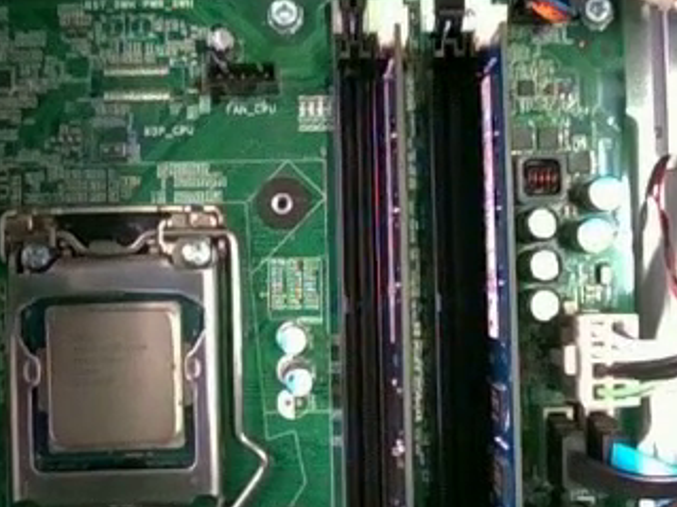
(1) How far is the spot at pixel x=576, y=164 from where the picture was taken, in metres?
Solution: roughly 0.192m
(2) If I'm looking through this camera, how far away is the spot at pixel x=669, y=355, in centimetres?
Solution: roughly 15.7cm
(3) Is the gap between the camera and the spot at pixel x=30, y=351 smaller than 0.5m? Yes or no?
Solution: yes
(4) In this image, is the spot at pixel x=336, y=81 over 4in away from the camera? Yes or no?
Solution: yes
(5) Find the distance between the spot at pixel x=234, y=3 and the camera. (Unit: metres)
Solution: roughly 0.196m
